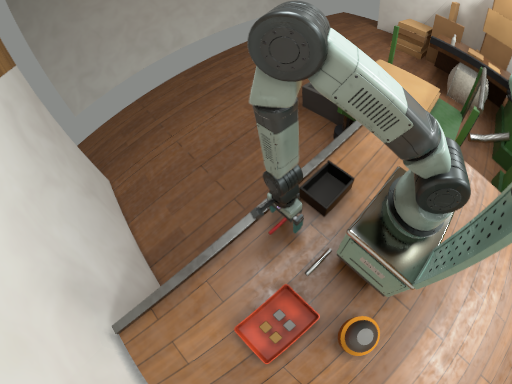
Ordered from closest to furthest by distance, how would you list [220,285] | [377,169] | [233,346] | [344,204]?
1. [233,346]
2. [220,285]
3. [344,204]
4. [377,169]

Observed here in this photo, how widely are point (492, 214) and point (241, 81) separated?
3.064 m

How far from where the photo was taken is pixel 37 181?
0.735 meters

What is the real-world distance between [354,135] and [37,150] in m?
1.690

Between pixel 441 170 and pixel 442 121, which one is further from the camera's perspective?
pixel 442 121

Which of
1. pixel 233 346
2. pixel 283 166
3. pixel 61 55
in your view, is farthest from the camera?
pixel 61 55

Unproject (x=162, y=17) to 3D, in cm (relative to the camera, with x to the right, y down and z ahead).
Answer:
(-188.2, -351.2, 336.4)

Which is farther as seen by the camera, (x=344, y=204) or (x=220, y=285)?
(x=344, y=204)

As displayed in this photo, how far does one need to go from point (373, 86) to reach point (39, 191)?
4.115 feet

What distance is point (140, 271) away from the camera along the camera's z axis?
135.0 centimetres

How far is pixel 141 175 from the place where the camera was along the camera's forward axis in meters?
2.125

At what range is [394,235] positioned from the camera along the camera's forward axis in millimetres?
436

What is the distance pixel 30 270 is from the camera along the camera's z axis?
0.424 m

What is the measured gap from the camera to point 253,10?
14.784 ft

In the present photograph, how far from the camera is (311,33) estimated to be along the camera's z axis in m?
0.205

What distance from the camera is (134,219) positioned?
1.844m

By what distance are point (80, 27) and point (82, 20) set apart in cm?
13.5

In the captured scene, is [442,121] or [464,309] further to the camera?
[442,121]

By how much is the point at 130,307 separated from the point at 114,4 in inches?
186.21

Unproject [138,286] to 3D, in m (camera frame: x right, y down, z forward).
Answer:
(-0.697, 0.561, 1.148)

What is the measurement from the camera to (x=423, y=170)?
30.3 cm

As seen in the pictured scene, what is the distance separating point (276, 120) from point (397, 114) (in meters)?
0.185

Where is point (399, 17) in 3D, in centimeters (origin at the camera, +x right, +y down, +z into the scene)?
(308.6, -375.3, 317.2)
